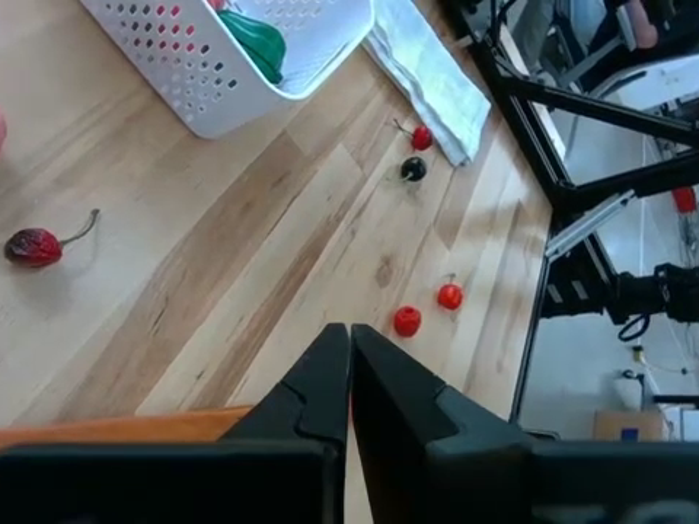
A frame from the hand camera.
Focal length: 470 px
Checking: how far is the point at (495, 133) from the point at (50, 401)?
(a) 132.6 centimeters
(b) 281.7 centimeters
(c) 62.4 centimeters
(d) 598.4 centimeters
(c) 62.4 centimeters
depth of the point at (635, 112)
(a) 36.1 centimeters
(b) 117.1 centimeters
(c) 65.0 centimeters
(c) 65.0 centimeters
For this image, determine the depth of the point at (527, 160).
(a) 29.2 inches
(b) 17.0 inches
(a) 29.2 inches
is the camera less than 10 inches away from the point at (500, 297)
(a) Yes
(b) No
(b) No
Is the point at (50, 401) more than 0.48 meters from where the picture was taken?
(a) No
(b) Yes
(a) No
